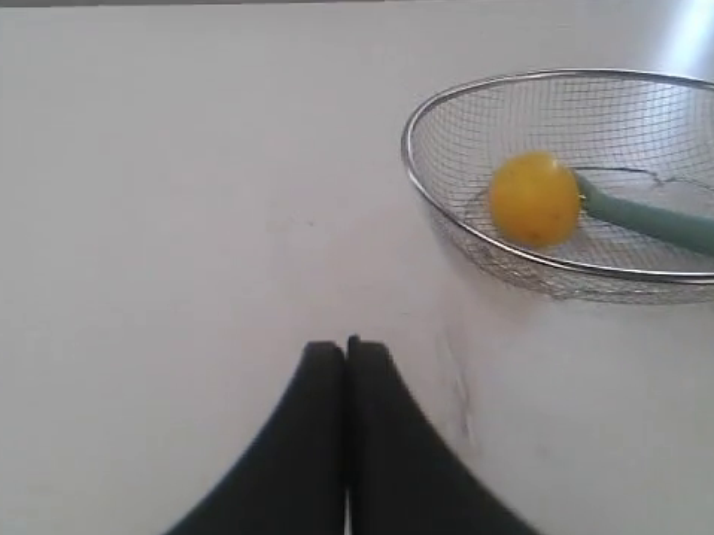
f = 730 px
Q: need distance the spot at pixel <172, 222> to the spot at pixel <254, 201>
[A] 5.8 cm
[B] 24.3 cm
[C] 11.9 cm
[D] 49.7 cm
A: [A]
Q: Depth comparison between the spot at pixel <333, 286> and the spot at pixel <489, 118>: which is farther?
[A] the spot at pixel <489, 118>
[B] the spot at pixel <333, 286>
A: [A]
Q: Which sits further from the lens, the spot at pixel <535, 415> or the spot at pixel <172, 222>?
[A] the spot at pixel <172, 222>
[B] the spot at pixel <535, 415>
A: [A]
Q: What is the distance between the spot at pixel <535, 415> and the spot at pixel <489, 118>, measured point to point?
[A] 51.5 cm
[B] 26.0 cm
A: [B]
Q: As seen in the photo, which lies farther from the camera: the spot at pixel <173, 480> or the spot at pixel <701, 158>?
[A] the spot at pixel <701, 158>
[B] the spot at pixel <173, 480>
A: [A]
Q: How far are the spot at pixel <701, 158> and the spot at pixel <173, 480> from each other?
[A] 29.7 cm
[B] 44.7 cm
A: [B]
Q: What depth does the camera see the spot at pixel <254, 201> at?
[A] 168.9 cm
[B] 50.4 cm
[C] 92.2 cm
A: [B]
